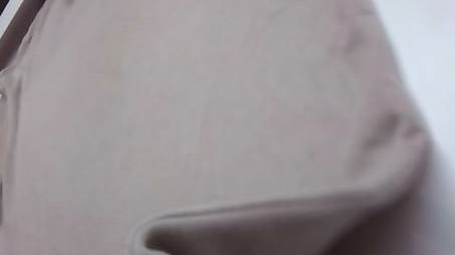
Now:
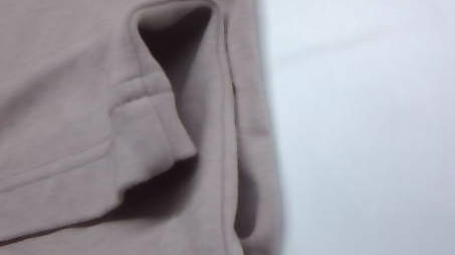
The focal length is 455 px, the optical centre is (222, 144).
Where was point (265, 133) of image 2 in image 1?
[372, 20]
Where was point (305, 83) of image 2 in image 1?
out of view
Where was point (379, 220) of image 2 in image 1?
[454, 35]
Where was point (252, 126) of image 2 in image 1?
[363, 20]
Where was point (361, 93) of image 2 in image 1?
out of view
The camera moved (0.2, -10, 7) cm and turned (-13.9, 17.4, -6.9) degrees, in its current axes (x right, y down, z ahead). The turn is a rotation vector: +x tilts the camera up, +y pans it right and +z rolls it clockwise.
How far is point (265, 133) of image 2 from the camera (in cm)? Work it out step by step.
In image 1: (372, 20)
Lens distortion: small
Corrected for the turn = (372, 20) rotated by (13.9, -17.4, 6.9) degrees = (256, -86)
Disparity in y = -86 - 133 = -219 px
Pixels from centre = -86 - 144 = -230 px
Depth = (focal length * move down - pixels from centre * move ahead) / disparity = (455 * (-10) - (-230) * 7) / (-219) = (-4550 - (-1610)) / (-219) = -2940 / (-219) = 13.4 cm
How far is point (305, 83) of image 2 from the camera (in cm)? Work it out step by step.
In image 1: out of view, so can't triangulate
Depth by eye ≈ 13.3 cm
